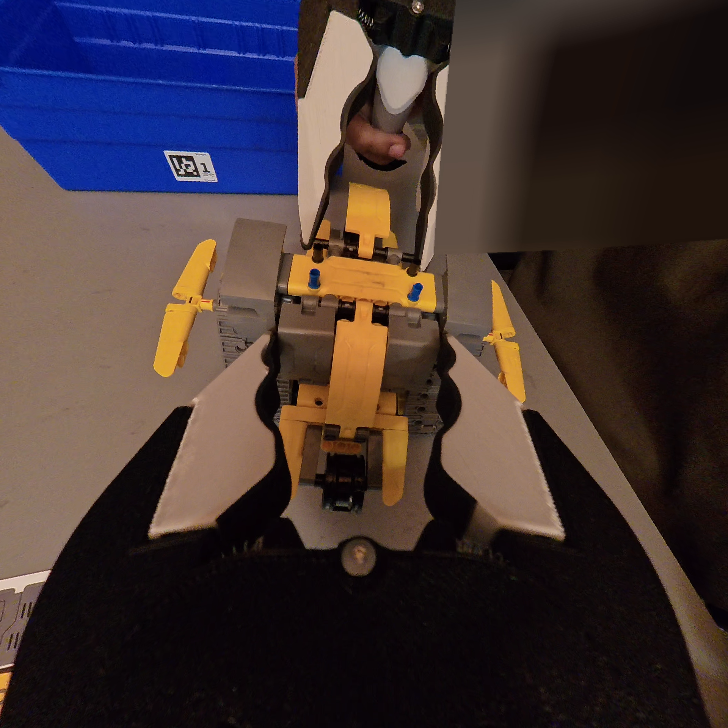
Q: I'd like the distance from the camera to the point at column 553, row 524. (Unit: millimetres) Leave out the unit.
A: 61
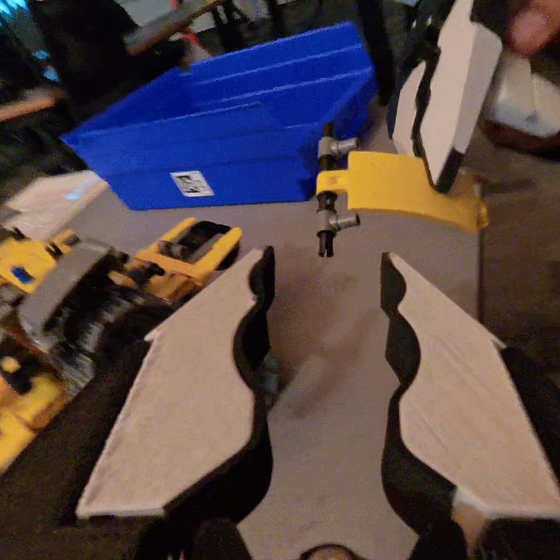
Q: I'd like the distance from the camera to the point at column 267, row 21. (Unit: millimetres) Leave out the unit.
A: 4898
